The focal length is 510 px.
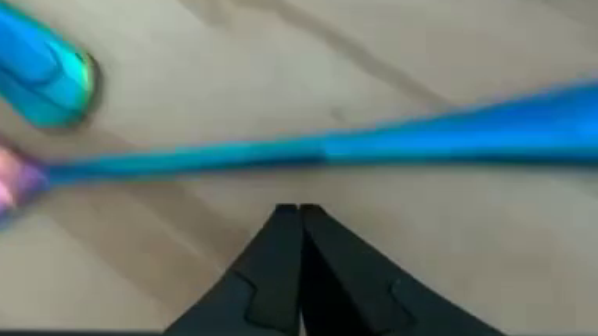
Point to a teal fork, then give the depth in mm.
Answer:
(376, 142), 97 mm

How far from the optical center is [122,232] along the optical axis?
9.9cm

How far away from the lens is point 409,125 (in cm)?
9.7

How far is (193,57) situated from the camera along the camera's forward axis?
99mm

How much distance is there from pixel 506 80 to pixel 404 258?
39mm

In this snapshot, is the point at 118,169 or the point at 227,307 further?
the point at 118,169

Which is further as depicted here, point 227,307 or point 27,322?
point 27,322

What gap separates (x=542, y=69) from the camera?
0.327 feet

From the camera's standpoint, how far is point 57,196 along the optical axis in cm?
9.8

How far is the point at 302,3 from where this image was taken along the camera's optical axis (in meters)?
0.099

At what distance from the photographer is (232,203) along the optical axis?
0.100 metres

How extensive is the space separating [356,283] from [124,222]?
0.050 meters

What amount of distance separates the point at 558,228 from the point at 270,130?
0.188 ft

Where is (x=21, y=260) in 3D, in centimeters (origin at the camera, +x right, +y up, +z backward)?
(-5.6, -1.9, -9.8)

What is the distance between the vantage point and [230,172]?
0.327ft

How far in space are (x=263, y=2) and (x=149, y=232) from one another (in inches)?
2.01

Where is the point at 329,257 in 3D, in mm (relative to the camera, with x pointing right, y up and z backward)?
(5, -14, -83)
